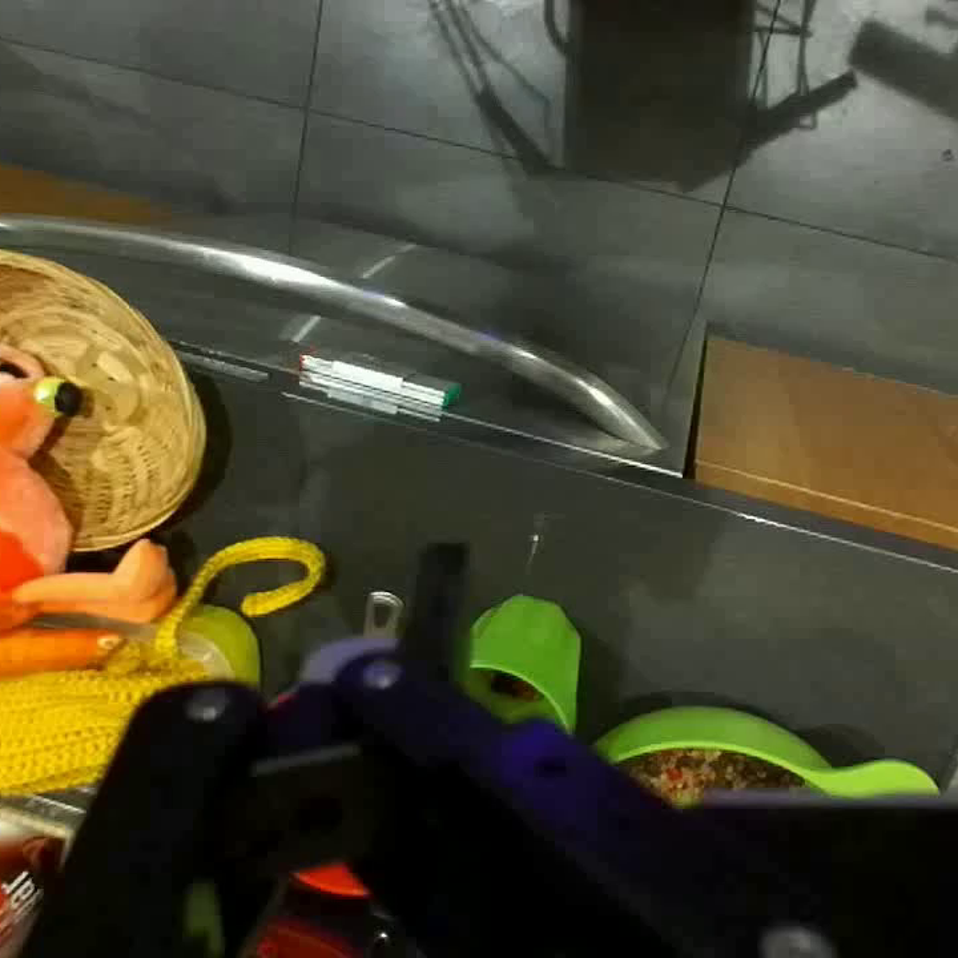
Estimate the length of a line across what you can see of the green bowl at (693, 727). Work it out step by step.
Actual span ≈ 15.8 cm
Edges: (616, 727), (927, 774)
Span in pixels = √((927 − 616)² + (774 − 727)²) = 315 px
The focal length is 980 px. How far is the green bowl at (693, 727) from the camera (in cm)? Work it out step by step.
Depth = focal length × actual span / span in pixels = 980 × 15.8 / 315 = 49.2 cm
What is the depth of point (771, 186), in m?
1.30
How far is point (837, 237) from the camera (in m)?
1.31
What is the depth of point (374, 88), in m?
1.34
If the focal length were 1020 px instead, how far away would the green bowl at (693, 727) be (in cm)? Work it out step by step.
Depth = focal length × actual span / span in pixels = 1020 × 15.8 / 315 = 51.2 cm
